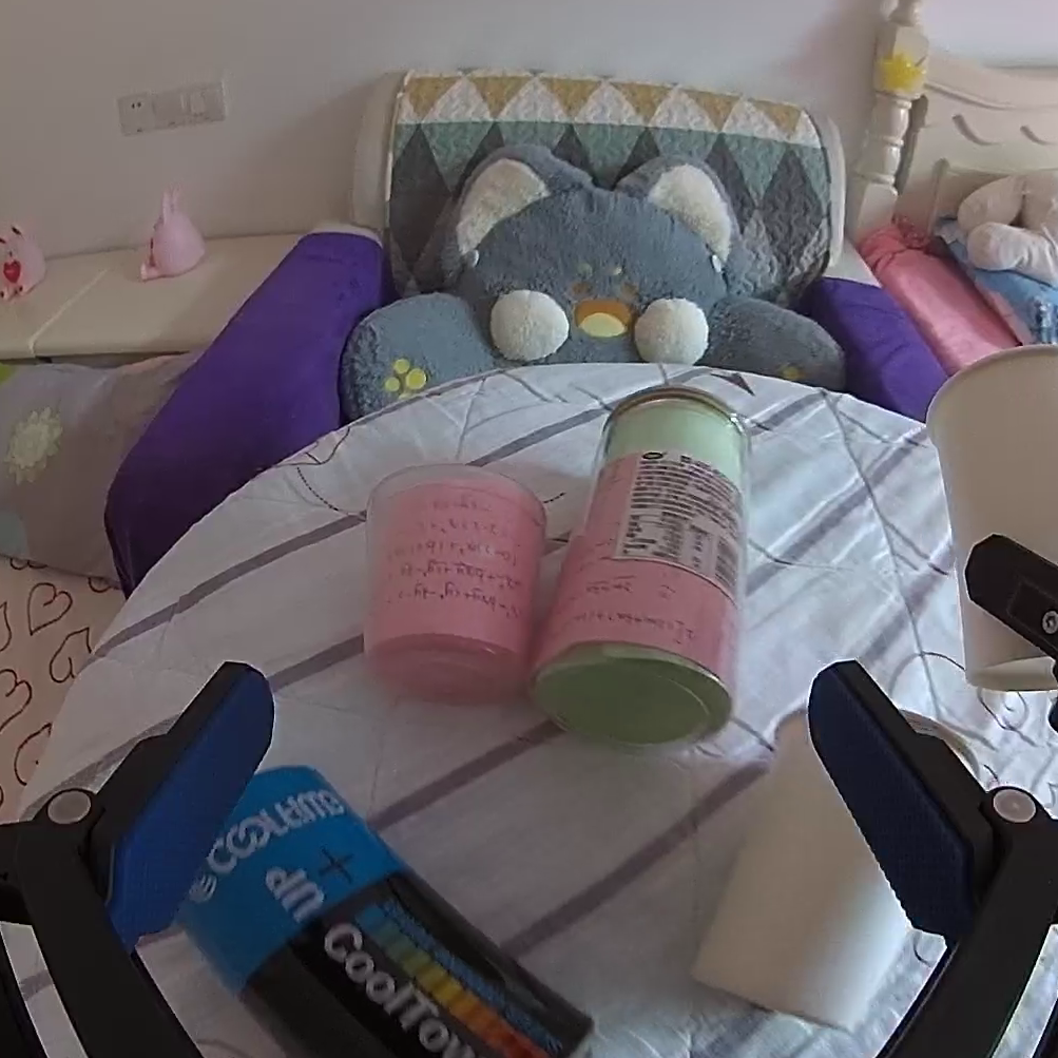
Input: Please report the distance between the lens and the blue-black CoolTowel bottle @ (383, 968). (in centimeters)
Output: 11.0 centimeters
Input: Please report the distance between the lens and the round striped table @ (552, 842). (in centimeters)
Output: 18.8 centimeters
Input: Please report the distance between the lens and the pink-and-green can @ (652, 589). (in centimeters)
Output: 19.0 centimeters
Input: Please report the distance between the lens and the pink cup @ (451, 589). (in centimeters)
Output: 20.1 centimeters
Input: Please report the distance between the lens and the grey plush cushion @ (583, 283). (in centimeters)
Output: 77.5 centimeters
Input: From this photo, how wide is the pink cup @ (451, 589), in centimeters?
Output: 6.0 centimeters
